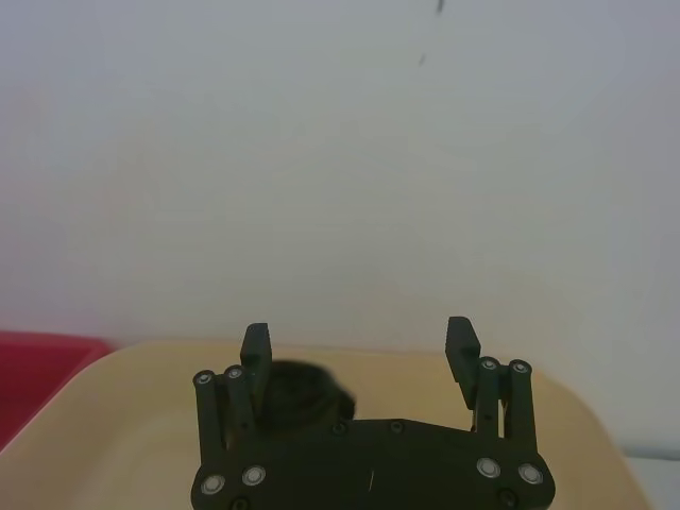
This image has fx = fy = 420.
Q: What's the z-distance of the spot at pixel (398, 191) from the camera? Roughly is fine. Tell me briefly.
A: Roughly 27 cm from the viewpoint.
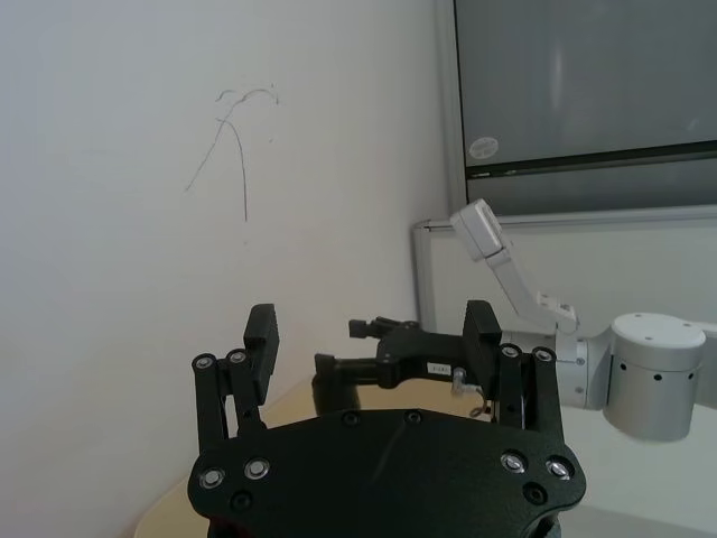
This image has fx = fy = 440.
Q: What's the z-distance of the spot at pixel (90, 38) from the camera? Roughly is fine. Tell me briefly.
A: Roughly 31 cm from the viewpoint.
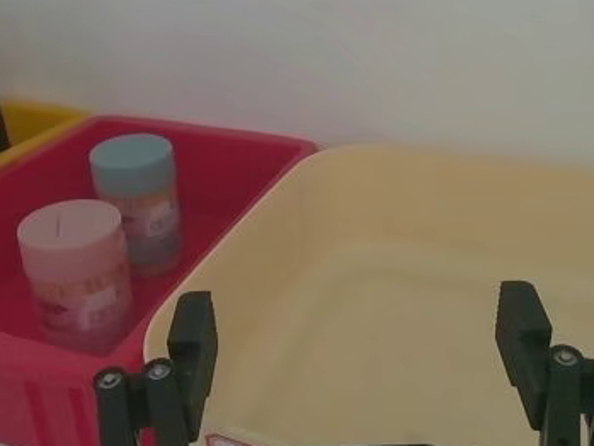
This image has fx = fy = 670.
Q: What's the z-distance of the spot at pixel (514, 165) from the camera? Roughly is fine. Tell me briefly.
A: Roughly 40 cm from the viewpoint.
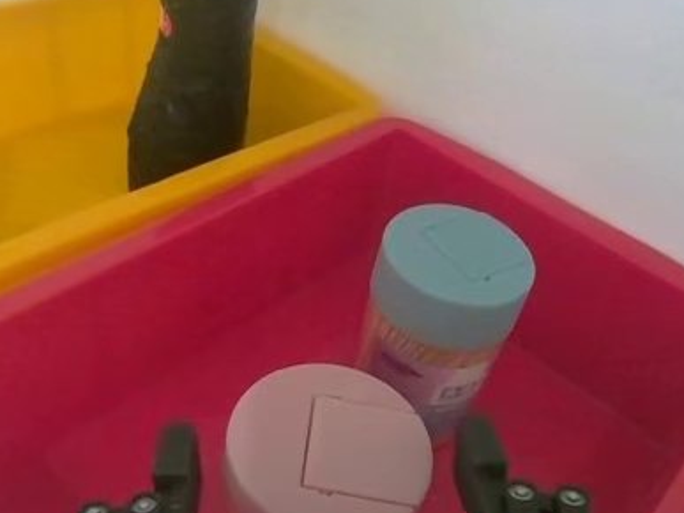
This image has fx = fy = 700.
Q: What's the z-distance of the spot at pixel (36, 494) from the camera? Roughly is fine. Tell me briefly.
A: Roughly 22 cm from the viewpoint.
